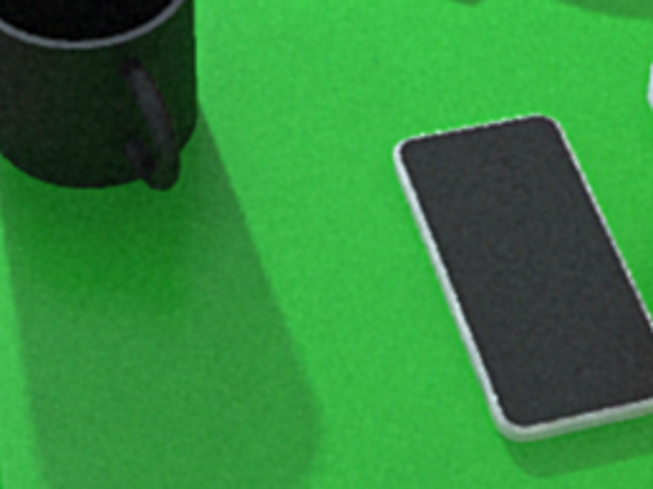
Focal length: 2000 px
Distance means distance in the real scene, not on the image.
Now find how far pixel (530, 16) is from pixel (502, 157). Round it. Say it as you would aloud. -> nine centimetres
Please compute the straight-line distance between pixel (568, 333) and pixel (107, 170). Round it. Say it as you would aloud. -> nineteen centimetres
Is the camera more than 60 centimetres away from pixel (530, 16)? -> yes
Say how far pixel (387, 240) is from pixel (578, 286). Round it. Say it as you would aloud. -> eight centimetres
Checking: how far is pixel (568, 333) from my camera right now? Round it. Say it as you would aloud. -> seventy-six centimetres
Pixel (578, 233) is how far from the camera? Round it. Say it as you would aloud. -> seventy-nine centimetres
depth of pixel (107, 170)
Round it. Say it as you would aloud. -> eighty centimetres
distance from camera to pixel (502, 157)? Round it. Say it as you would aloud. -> eighty-one centimetres
